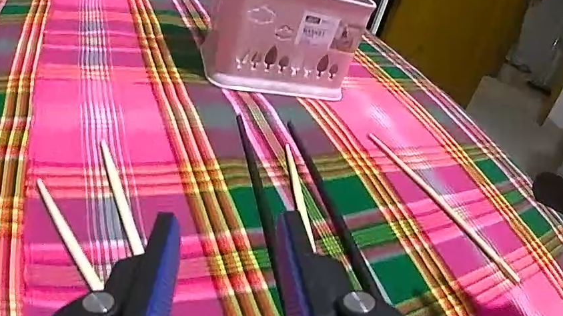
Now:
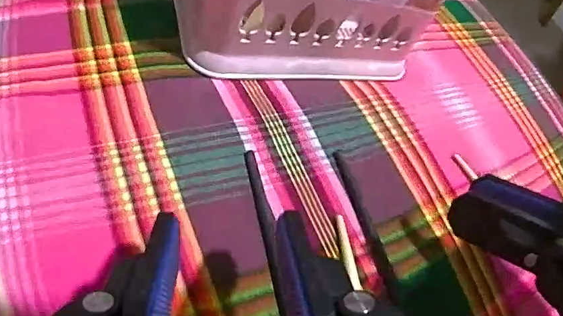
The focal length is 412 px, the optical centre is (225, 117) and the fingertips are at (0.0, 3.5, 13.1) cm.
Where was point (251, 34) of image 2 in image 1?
[242, 63]
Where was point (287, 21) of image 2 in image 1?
[261, 56]
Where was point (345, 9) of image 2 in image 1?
[294, 49]
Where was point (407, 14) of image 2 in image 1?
[333, 54]
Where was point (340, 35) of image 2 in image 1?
[293, 67]
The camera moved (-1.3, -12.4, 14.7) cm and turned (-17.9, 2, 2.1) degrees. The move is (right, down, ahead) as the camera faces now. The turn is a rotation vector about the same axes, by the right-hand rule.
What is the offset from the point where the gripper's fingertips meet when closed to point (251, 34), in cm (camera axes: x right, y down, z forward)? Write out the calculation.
In image 1: (242, 63)
Lens distortion: small
With the camera's turn undone = (242, 63) rotated by (17.9, -2, -2.1) degrees = (224, -79)
Parallax in y = -79 - 34 = -113 px
Pixels from centre = -79 - 117 = -196 px
Depth = (focal length * move down - pixels from centre * move ahead) / parallax = (412 * (-12.4) - (-196) * 14.7) / (-113) = (-5108.8 - (-2881.2)) / (-113) = -2227.6 / (-113) = 19.7 cm
Right of the camera = (x - centre x) * depth / focal length = (251 - 225) * 19.7 / 412 = 1.2 cm
Down from the camera = (y - centre y) * depth / focal length = (34 - 117) * 19.7 / 412 = -4.0 cm
Offset = (right, down, depth) - fingertips = (1.2, -4.0, 19.7) - (0.0, 3.5, 13.1) = (1.2, -7.5, 6.6) cm
Between the fingers? no
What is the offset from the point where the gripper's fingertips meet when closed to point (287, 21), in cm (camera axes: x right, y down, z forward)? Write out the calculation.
In image 1: (261, 56)
Lens distortion: small
With the camera's turn undone = (261, 56) rotated by (17.9, -2, -2.1) degrees = (244, -88)
Parallax in y = -88 - 21 = -109 px
Pixels from centre = -88 - 117 = -205 px
Depth = (focal length * move down - pixels from centre * move ahead) / parallax = (412 * (-12.4) - (-205) * 14.7) / (-109) = (-5108.8 - (-3013.5)) / (-109) = -2095.3 / (-109) = 19.2 cm
Right of the camera ≈ 3.0 cm
Down from the camera ≈ -4.7 cm
Offset = (right, down, depth) - fingertips = (3.0, -4.7, 19.2) - (0.0, 3.5, 13.1) = (3.0, -8.2, 6.1) cm
Between the fingers? no
